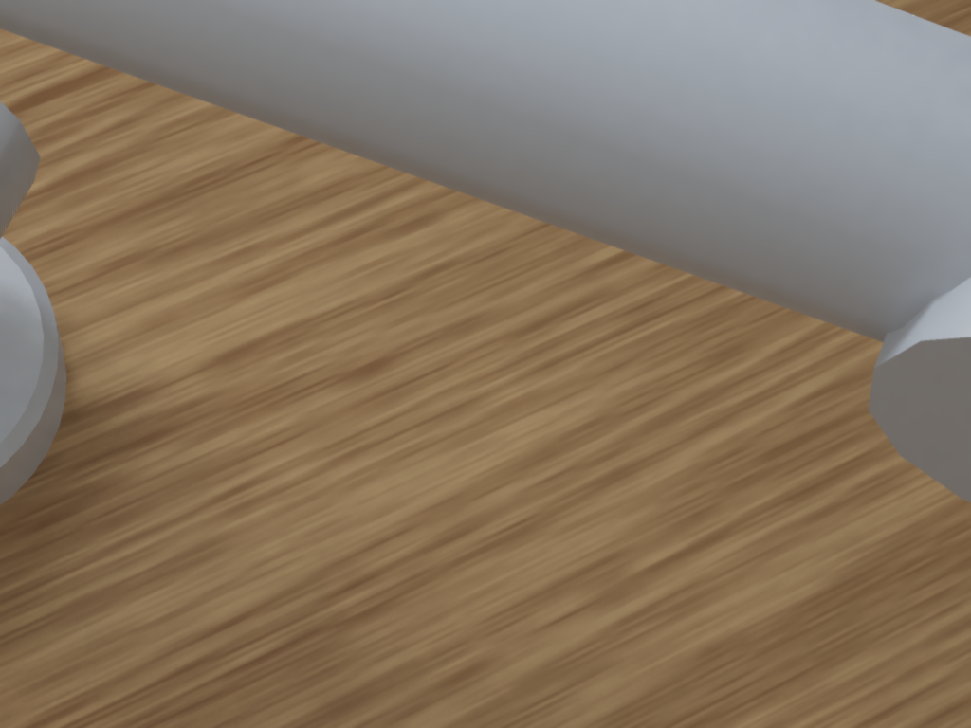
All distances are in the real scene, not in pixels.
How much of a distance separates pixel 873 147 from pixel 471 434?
0.997 feet

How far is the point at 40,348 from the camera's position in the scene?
23.06 inches

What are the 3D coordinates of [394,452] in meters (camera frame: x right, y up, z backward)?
(-0.029, -0.028, -0.622)

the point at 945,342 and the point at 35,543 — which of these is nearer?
the point at 945,342

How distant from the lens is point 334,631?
0.599 meters

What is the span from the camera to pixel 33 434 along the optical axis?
583 millimetres

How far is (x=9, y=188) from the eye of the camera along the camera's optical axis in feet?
1.675

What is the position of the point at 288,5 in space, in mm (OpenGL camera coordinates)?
(-33, 60, -328)

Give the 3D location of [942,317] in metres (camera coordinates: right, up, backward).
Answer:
(0.080, 0.008, -0.345)

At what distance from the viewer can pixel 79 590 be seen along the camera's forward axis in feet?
1.952

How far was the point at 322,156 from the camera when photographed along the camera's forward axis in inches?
25.96

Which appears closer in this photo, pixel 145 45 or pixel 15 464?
pixel 145 45

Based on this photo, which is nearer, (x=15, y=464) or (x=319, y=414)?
(x=15, y=464)

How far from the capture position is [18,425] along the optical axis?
0.577m

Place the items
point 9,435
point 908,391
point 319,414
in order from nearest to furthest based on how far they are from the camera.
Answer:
1. point 908,391
2. point 9,435
3. point 319,414

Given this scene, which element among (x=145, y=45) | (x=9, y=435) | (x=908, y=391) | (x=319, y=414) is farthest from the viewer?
(x=319, y=414)

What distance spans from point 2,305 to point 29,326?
1.1 centimetres

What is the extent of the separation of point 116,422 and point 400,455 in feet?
0.293

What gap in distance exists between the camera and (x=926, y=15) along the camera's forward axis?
2.319 ft

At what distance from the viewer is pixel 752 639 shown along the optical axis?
612mm

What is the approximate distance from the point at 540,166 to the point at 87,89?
35.3cm
